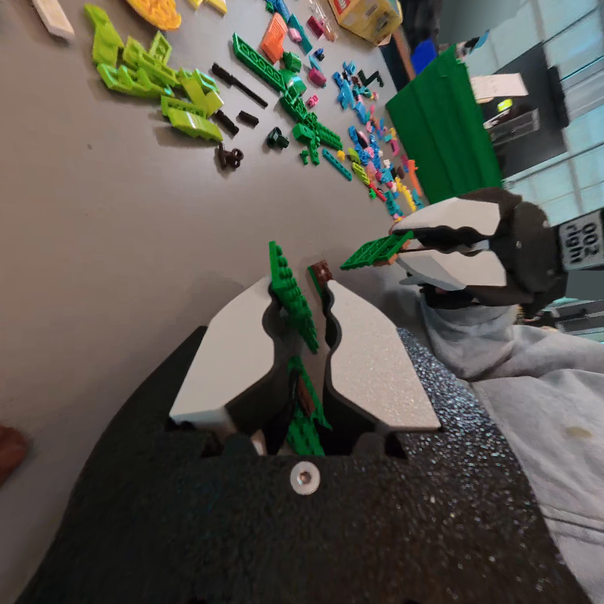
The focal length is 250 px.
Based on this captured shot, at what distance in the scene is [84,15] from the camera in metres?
0.113

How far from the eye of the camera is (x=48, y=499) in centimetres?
7.3

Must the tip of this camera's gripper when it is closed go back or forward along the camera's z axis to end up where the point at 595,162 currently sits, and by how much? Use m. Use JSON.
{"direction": "forward", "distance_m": 4.400}

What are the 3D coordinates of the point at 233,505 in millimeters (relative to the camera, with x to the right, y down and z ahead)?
(-12, 36, 45)

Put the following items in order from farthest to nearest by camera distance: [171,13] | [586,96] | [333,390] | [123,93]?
[586,96] > [171,13] > [123,93] > [333,390]

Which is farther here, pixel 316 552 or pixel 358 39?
pixel 358 39

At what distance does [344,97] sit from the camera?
31.8cm

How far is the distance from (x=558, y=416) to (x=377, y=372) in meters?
0.249

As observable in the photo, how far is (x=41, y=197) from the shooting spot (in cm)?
8.7

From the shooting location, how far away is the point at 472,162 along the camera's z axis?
0.491 metres

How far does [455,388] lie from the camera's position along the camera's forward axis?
0.236ft

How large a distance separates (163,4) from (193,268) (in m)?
0.147

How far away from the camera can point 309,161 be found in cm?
22.8

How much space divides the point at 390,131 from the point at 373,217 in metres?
0.283

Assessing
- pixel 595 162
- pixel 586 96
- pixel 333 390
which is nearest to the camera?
pixel 333 390

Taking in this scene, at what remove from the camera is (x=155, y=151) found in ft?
0.402

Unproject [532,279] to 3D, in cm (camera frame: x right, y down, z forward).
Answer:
(18.0, -1.8, 19.8)

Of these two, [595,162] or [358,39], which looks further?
[595,162]

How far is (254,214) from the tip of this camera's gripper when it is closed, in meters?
0.058

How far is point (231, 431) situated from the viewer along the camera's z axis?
0.064m

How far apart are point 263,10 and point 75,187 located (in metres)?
0.268

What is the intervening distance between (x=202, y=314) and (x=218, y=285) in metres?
0.018

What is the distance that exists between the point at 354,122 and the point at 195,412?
39.9 cm

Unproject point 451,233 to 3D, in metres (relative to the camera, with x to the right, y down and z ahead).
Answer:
(0.107, -0.049, 0.182)

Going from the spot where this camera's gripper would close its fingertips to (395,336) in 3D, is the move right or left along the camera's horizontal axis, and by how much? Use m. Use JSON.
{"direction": "right", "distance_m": 0.033}

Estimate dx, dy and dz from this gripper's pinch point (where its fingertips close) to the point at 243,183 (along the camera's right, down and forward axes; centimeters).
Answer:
(-3.7, -6.5, 1.7)
